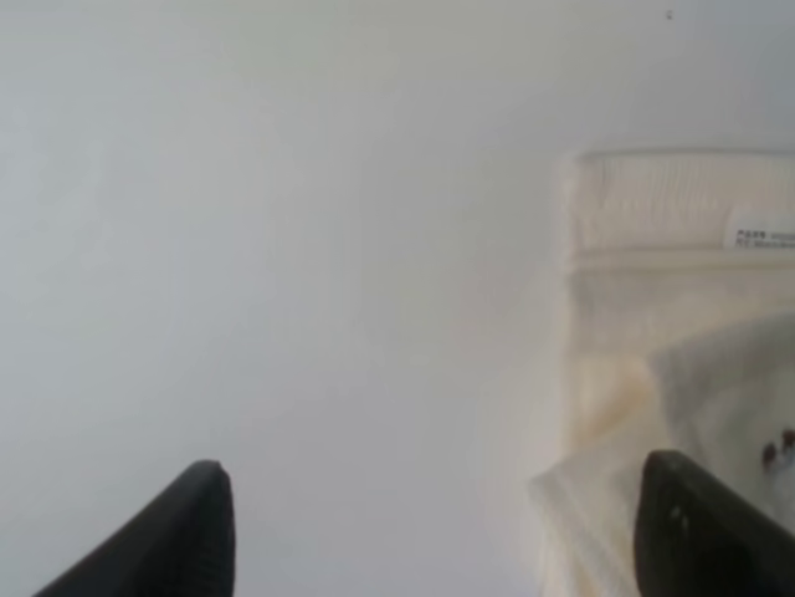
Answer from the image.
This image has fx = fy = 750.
Let me know the depth of the tiny printed tag near (760, 233). Give it in centimeters. Return JSON.
=> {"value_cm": 18.8}
Give me the in-plane correction for aiming the gripper at the tiny printed tag near (760, 233). Give it in centimeters. Return JSON. Count right and up as positive.
=> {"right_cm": 8.5, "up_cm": 1.8}
